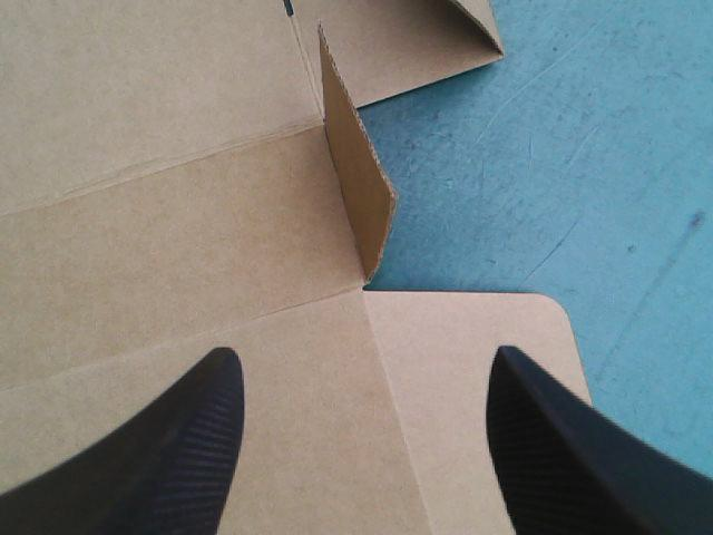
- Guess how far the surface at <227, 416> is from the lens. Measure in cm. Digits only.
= 10.8
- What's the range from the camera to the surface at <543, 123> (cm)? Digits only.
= 30.6
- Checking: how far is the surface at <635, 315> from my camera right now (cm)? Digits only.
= 30.0
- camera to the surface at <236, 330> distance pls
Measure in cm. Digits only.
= 30.7
